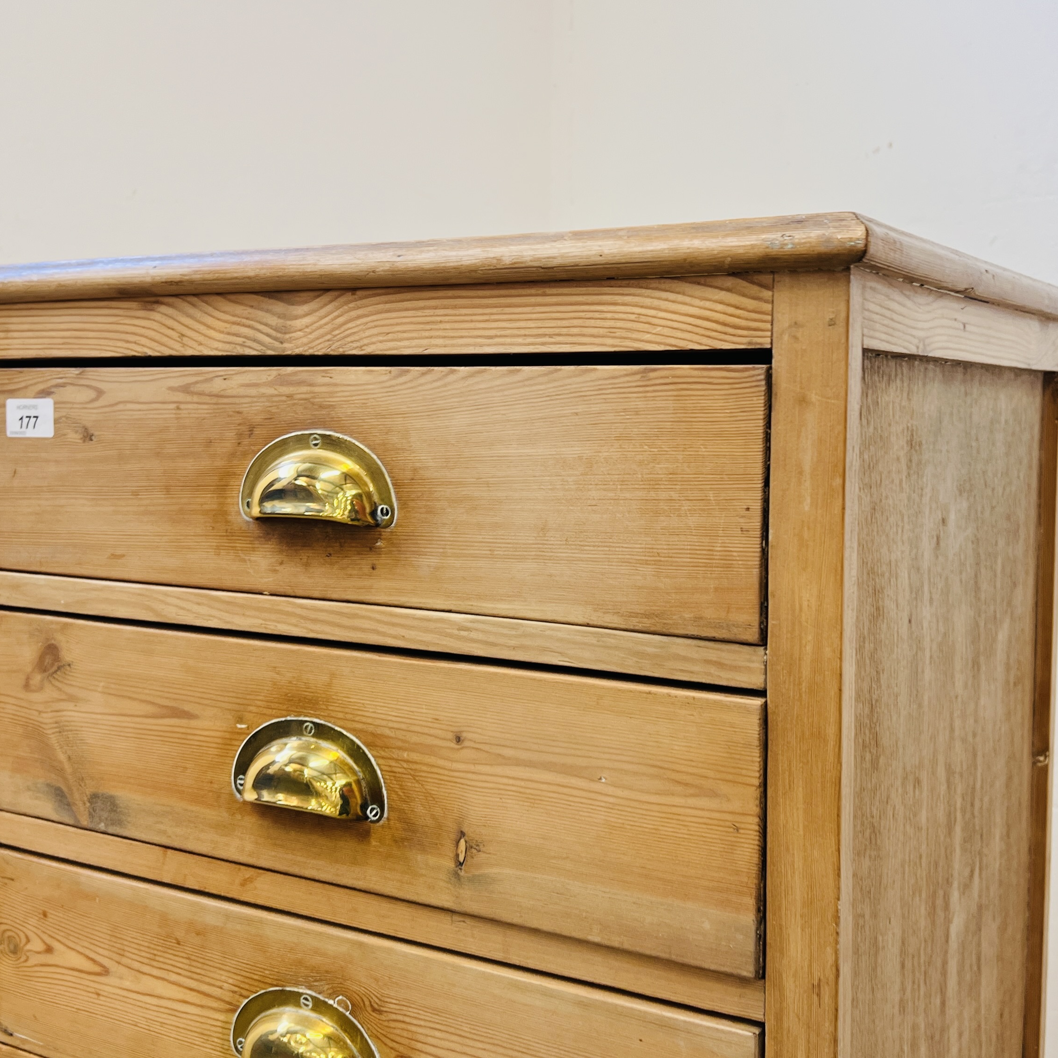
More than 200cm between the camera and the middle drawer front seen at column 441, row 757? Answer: no
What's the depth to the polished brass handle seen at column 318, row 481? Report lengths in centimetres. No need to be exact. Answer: roughly 100cm
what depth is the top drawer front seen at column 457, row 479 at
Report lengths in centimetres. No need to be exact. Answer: roughly 98cm
